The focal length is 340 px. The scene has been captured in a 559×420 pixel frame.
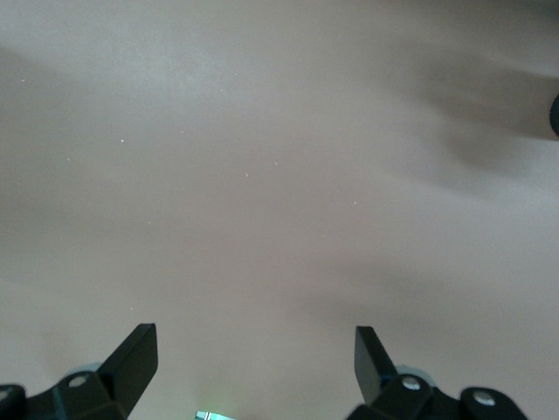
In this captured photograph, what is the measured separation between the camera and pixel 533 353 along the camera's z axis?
626mm

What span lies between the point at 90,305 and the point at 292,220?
41.6cm

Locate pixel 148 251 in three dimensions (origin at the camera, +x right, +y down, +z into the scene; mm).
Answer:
(-242, 73, 610)

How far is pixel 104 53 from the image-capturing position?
0.55 meters

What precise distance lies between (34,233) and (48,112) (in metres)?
0.22

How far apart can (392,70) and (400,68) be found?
13mm

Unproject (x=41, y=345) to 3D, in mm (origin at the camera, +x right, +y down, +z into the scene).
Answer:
(-470, 262, 655)

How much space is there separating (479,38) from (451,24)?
51mm

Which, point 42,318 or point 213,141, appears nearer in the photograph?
point 213,141

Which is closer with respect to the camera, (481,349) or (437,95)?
(437,95)

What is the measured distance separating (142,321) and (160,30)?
0.51 metres

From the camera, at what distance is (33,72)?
0.56 metres

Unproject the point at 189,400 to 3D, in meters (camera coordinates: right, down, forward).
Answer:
(-0.183, 0.375, 0.667)

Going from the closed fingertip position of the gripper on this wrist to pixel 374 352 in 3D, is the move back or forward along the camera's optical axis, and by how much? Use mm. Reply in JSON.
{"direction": "back", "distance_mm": 41}

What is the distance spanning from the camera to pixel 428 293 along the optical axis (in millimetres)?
608

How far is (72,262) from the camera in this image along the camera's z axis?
0.62 metres

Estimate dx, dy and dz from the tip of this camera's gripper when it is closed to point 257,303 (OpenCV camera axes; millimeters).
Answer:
(-34, 109, 458)

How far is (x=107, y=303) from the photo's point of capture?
633mm

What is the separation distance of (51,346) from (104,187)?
34.3 centimetres

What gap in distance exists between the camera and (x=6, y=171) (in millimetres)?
590

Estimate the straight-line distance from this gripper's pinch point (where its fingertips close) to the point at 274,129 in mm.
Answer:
443

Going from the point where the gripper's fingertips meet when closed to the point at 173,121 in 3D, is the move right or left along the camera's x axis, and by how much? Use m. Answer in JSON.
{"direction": "left", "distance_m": 0.171}

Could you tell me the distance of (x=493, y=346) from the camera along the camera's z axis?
24.57 inches

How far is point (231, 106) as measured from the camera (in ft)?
1.83

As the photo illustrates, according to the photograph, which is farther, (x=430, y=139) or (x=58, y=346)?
(x=58, y=346)
